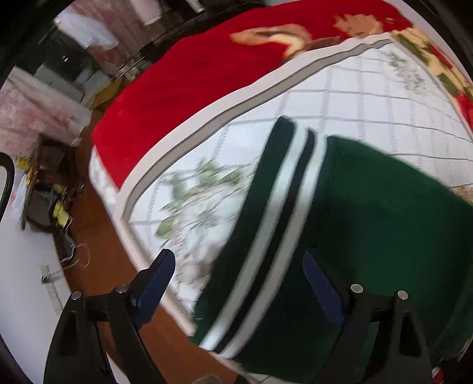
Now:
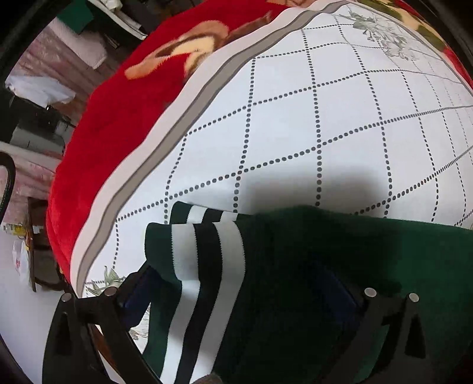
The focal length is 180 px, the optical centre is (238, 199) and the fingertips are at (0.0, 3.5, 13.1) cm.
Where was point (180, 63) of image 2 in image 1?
[281, 49]
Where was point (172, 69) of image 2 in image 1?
[273, 49]
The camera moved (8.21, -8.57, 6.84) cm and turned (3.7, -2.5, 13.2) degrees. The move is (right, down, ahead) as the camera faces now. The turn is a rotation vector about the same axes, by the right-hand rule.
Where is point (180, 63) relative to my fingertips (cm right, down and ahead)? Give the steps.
Match in image 1: (281, 49)
Lens distortion: too large to triangulate
Depth by eye ≈ 13.9 cm
Right of the camera ≈ -6.0 cm
Down from the camera ≈ -14.0 cm
From the fingertips = (right, down, depth) - fingertips = (-6.0, -14.0, 13.9) - (0.0, 3.5, 13.1) = (-6.0, -17.5, 0.8) cm
If I closed now, would that point be between the fingertips? no
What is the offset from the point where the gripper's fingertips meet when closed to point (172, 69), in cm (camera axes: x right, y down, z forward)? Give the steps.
Match in image 1: (273, 49)
Lens distortion: too large to triangulate
Depth by eye ≈ 14.0 cm
Right of the camera ≈ -6.8 cm
Down from the camera ≈ -13.4 cm
From the fingertips = (right, down, depth) - fingertips = (-6.8, -13.4, 14.0) - (0.0, 3.5, 13.1) = (-6.8, -16.9, 0.9) cm
If I closed now, would that point be between the fingertips? no
